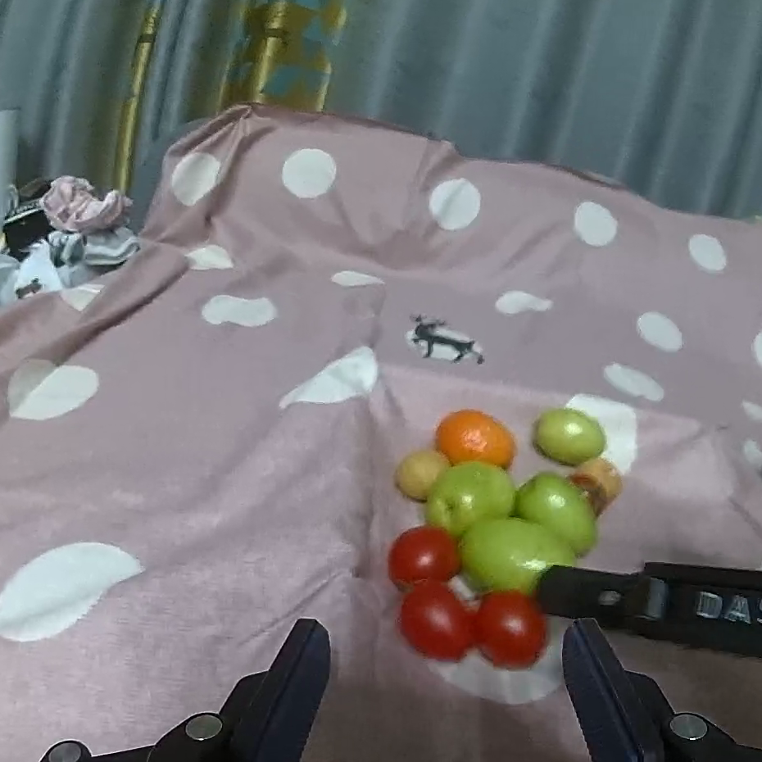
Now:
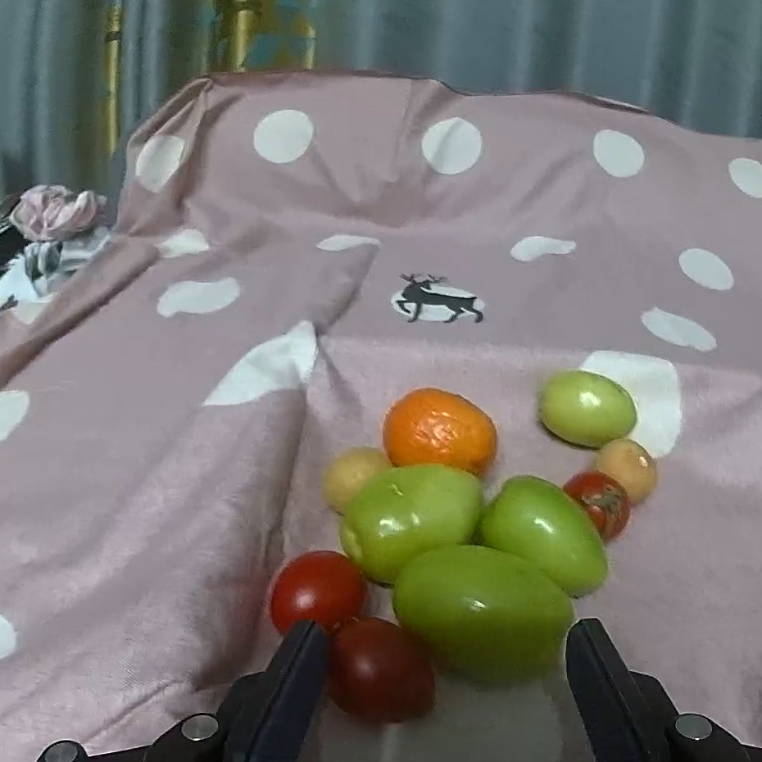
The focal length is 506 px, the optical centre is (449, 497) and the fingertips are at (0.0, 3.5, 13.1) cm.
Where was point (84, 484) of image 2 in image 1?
[174, 452]
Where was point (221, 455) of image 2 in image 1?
[320, 438]
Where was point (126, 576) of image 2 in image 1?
[249, 521]
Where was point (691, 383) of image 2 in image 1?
[644, 423]
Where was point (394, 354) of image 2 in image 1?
[432, 382]
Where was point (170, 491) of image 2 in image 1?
[280, 460]
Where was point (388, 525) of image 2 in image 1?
[462, 497]
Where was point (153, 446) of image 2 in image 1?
[242, 429]
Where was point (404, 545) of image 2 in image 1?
[479, 514]
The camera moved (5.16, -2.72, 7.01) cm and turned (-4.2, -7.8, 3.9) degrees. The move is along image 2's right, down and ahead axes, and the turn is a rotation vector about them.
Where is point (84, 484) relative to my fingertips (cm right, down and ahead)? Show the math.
In image 1: (174, 452)
Lens distortion: too large to triangulate
Depth by eye ≈ 18.1 cm
Right of the camera ≈ -16.1 cm
Down from the camera ≈ -0.6 cm
From the fingertips = (right, down, depth) - fingertips = (-16.1, -0.6, 18.1) - (0.0, 3.5, 13.1) = (-16.1, -4.1, 5.0) cm
Between the fingers? no
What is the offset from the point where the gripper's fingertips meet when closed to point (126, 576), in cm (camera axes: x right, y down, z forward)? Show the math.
In image 1: (249, 521)
Lens distortion: too large to triangulate
Depth by eye ≈ 13.1 cm
Right of the camera ≈ -9.9 cm
Down from the camera ≈ 2.4 cm
From the fingertips = (right, down, depth) - fingertips = (-9.9, 2.4, 13.1) - (0.0, 3.5, 13.1) = (-9.9, -1.1, 0.0) cm
Between the fingers? no
